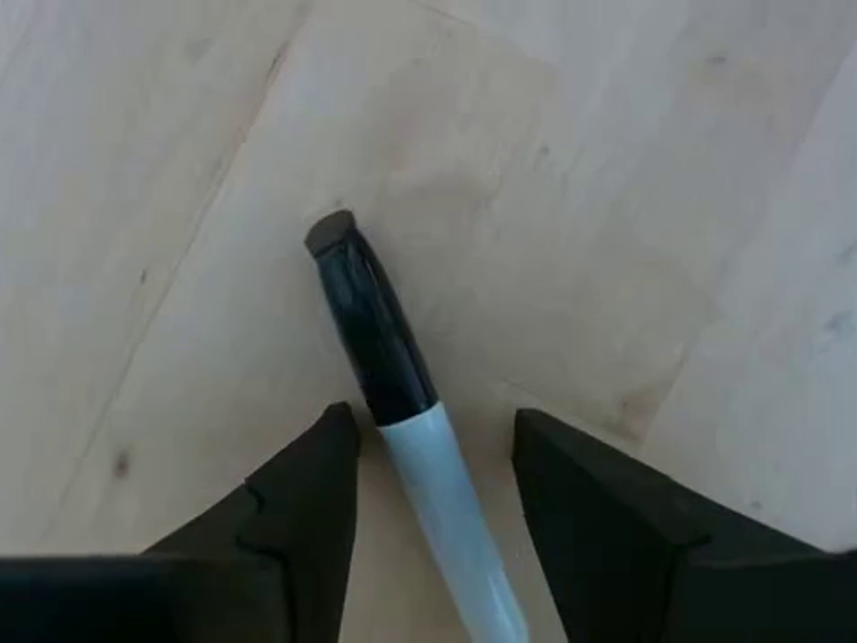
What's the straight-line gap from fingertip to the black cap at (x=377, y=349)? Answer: ~2.3 centimetres
